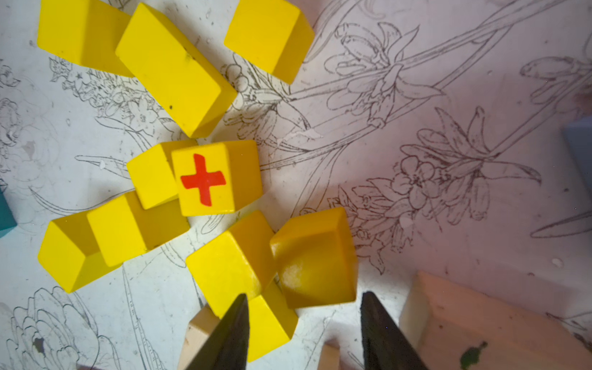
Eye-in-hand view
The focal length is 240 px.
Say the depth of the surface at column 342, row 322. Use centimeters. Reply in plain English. The surface at column 342, row 322 has a depth from the camera of 13.3 cm.
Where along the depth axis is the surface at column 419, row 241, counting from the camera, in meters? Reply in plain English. The distance between the lens and the surface at column 419, row 241 is 0.114 m.
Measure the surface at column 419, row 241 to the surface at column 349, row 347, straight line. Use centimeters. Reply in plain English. The direct distance between the surface at column 419, row 241 and the surface at column 349, row 347 works out to 6.7 cm.
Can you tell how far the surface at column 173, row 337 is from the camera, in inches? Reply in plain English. The camera sees the surface at column 173, row 337 at a depth of 6.7 in.
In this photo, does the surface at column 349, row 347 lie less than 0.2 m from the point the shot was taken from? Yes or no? yes
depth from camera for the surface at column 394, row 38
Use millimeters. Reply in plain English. The camera sees the surface at column 394, row 38 at a depth of 101 mm.
